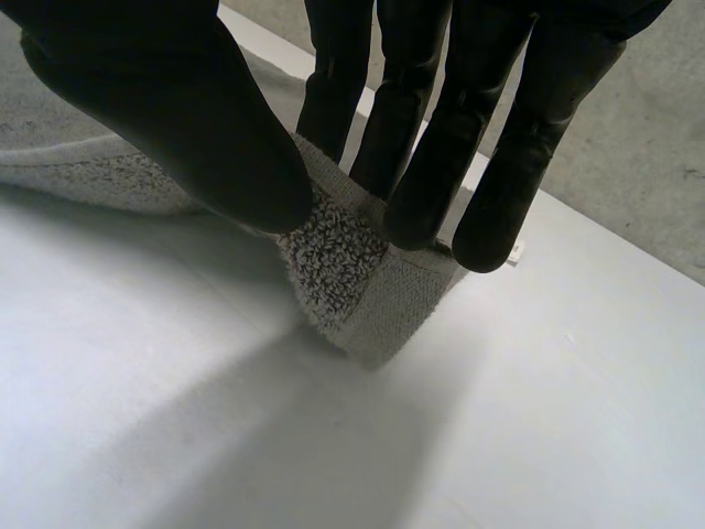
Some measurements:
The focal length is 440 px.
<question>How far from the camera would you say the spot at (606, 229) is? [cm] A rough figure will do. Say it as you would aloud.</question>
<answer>fifty-eight centimetres</answer>
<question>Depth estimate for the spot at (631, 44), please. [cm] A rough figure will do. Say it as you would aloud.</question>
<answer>fifty-two centimetres</answer>
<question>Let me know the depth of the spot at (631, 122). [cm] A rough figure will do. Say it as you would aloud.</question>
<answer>fifty-five centimetres</answer>
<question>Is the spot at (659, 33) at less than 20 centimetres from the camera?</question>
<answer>no</answer>
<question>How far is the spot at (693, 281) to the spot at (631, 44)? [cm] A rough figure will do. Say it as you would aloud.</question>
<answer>thirty-one centimetres</answer>
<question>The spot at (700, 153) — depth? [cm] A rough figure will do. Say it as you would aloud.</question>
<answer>fifty-two centimetres</answer>
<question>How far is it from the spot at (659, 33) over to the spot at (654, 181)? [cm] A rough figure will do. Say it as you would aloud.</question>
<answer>seventeen centimetres</answer>
